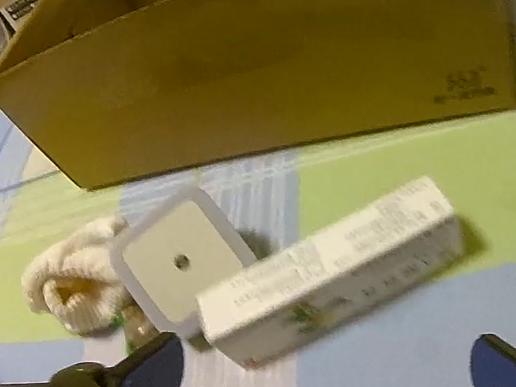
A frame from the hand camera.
Q: What does the white carton near <359, 262> measure lengthwise in cm?
A: 12.4
Q: Give your best guess for how wide the white carton near <359, 262> is. (in cm)
A: 4.4
Q: Give me the range from the camera to the white carton near <359, 262>. (in cm)
A: 21.8
